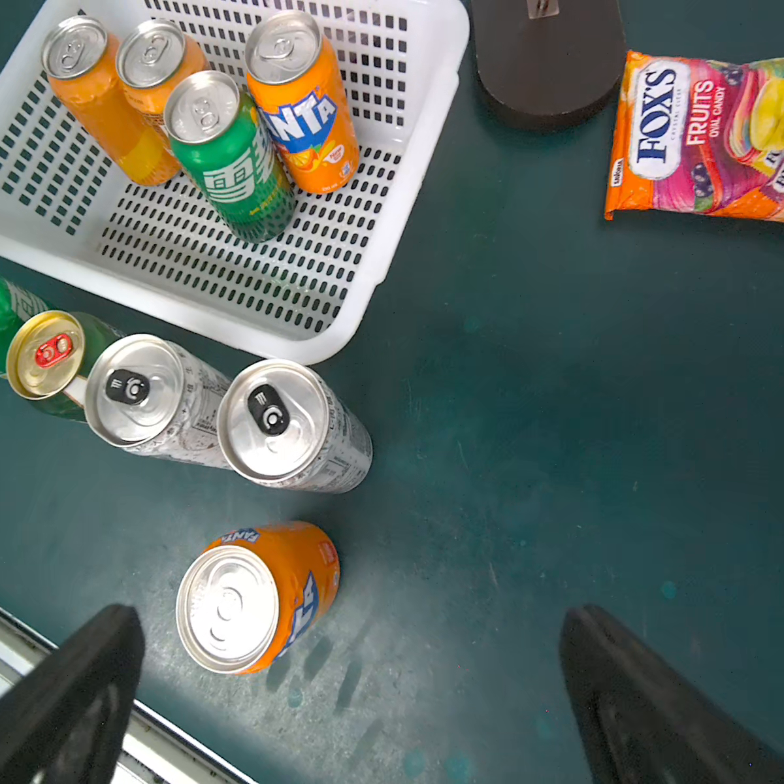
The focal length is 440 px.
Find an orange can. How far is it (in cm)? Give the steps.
Position in the image: (245, 603)
Edges: (211, 545), (298, 638)
Apparent size = √((298 − 211)² + (638 − 545)²) = 127 px
Actual size ≈ 6.3 cm
Distance = focal length × actual size / apparent size = 440 × 6.3 / 127 = 21.8 cm
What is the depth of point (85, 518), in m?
0.368
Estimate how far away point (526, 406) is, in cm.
33.2
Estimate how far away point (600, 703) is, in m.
0.075
